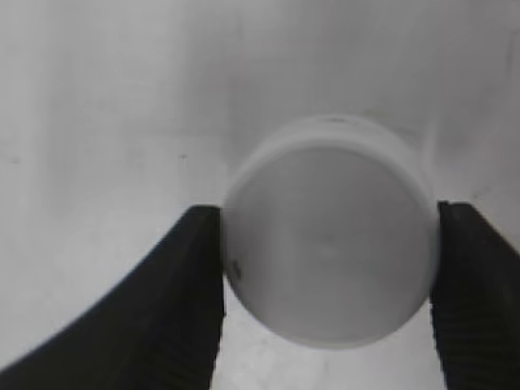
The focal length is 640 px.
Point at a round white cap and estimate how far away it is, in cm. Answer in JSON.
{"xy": [328, 248], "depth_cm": 11.3}
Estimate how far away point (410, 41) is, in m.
0.125
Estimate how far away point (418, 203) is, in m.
0.112
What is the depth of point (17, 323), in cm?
14.2
